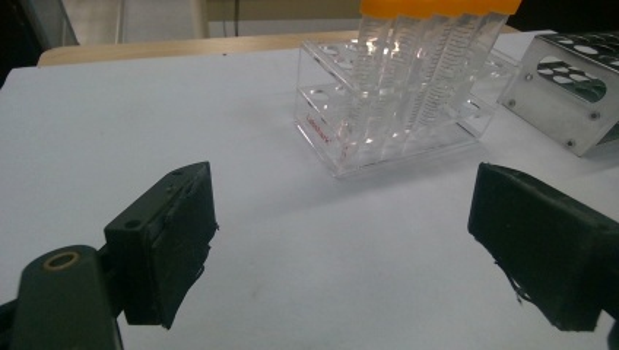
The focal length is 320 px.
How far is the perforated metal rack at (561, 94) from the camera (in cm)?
30.8
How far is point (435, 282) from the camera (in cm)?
18.0
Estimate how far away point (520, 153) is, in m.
0.284
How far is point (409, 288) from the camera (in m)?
0.176
